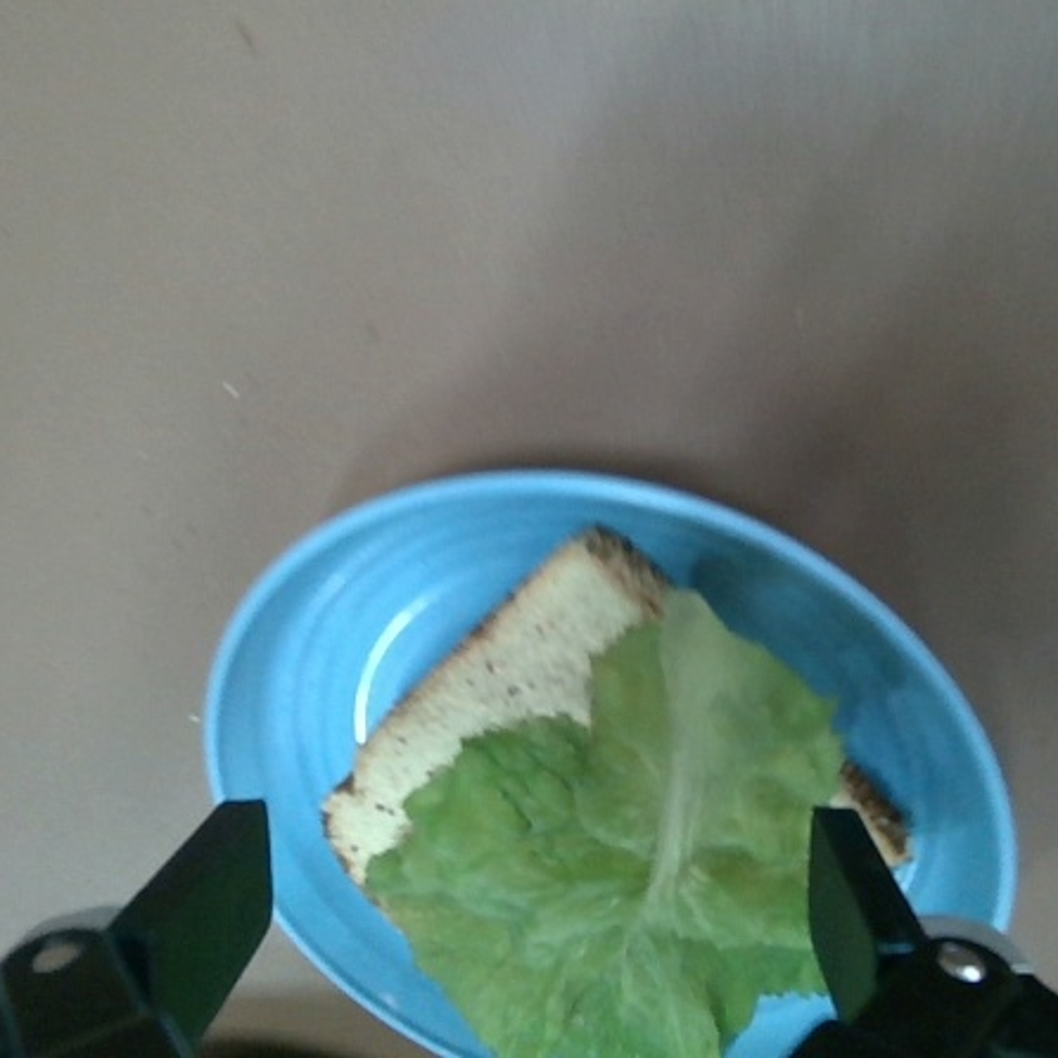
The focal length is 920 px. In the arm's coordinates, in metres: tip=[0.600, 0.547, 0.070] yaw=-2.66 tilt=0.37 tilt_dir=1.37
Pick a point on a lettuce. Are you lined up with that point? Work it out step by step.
Lettuce: at (594, 886)
Spot straight below the gripper: (608, 677)
Error right in the image: about -0.004 m
Error up in the image: about -0.057 m
Image right, in the arm's axes = (cos(yaw), sin(yaw)) = (cos(-2.66), sin(-2.66)) = (-0.886, -0.463)
Image up, in the arm's axes = (-sin(yaw), cos(yaw)) = (0.463, -0.886)
Move = error right * image right + error up * image up = -0.004 * (-0.886, -0.463) + (-0.057) * (0.463, -0.886) = (-0.023, 0.052) m
Target = tip + move = (0.600, 0.547) + (-0.023, 0.052) = (0.577, 0.599) m
Distance to move = sqrt((-0.023)^2 + 0.052^2) = 0.057 m
Lined up (within 0.02 m)? 0.057 >= 0.02, so no
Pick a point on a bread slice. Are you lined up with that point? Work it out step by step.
Bread slice: at (520, 667)
Spot straight below the gripper: (608, 677)
Error right in the image: about -0.023 m
Error up in the image: about -0.003 m
Image right, in the arm's axes = (cos(yaw), sin(yaw)) = (cos(-2.66), sin(-2.66)) = (-0.886, -0.463)
Image up, in the arm's axes = (-sin(yaw), cos(yaw)) = (0.463, -0.886)
Move = error right * image right + error up * image up = -0.023 * (-0.886, -0.463) + (-0.003) * (0.463, -0.886) = (0.019, 0.013) m
Target = tip + move = (0.600, 0.547) + (0.019, 0.013) = (0.619, 0.560) m
Distance to move = sqrt(0.019^2 + 0.013^2) = 0.023 m
Lined up (within 0.02 m)? 0.023 >= 0.02, so no
